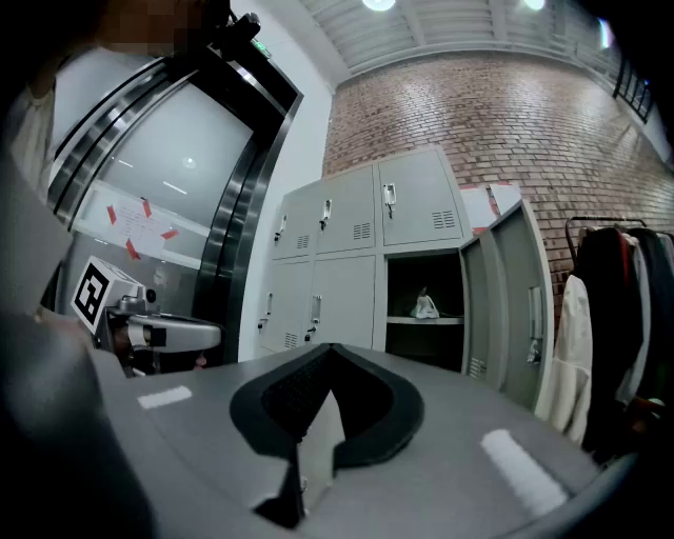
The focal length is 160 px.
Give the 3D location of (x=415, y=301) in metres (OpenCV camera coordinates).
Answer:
(0.362, 0.158, 0.685)

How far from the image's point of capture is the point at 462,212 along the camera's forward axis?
1.404 feet

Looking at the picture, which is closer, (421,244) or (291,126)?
(421,244)

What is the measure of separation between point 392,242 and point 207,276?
2.942 feet

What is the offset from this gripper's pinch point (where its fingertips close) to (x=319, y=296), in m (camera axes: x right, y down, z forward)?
(-0.062, 0.060, 0.507)

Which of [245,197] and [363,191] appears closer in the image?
[363,191]

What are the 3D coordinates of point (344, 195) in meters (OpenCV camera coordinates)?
(0.035, -0.328, 0.685)

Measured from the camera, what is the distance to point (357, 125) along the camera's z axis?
1394mm

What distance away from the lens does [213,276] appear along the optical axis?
727 millimetres

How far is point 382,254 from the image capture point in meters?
0.536

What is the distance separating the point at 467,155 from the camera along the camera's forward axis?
801mm

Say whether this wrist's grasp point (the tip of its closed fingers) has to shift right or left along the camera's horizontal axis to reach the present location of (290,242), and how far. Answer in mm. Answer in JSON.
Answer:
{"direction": "left", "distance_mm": 229}

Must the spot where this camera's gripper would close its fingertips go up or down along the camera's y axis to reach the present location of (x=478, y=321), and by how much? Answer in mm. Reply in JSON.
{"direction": "down", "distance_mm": 85}

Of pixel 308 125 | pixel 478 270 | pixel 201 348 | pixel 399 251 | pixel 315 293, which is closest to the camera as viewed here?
pixel 201 348

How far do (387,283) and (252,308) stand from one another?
2.115 ft

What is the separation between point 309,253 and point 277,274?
20.9 centimetres

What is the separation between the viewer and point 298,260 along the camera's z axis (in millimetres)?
717

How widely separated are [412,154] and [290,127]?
1047 mm

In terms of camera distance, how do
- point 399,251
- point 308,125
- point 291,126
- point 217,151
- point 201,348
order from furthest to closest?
point 308,125 → point 291,126 → point 217,151 → point 399,251 → point 201,348

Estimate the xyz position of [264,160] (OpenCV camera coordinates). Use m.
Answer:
(-0.454, -0.672, 0.839)

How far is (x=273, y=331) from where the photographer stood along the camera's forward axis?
688 mm

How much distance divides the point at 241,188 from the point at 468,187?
4.746 ft

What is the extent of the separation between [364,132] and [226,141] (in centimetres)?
126.6

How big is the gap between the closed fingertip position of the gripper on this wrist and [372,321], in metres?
0.423

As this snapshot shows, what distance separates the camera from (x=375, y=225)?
1.884 feet

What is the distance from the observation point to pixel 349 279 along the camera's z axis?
1.879ft

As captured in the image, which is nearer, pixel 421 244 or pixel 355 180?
pixel 421 244
